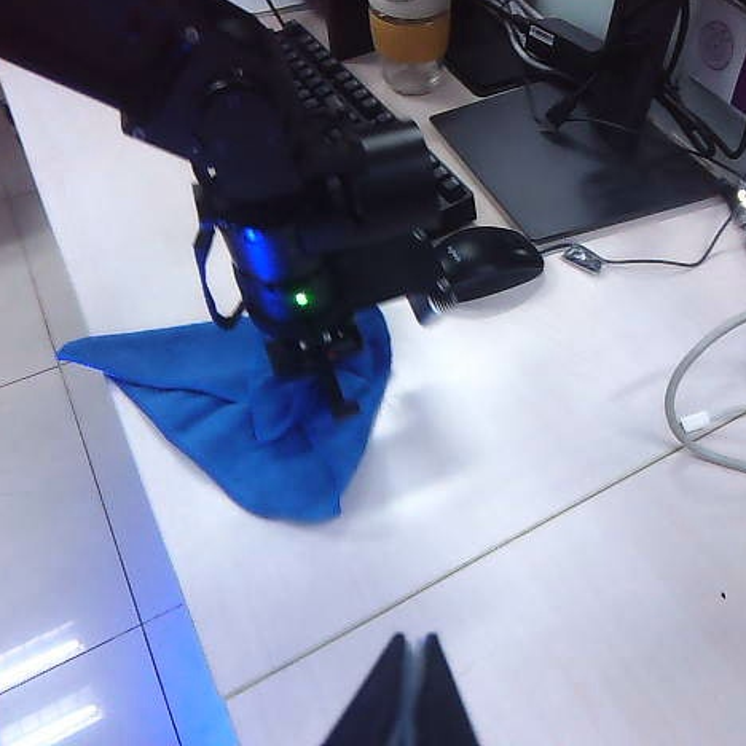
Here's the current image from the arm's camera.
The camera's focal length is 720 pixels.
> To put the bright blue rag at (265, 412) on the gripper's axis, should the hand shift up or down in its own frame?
down
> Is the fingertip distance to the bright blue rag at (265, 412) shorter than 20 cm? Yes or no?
no
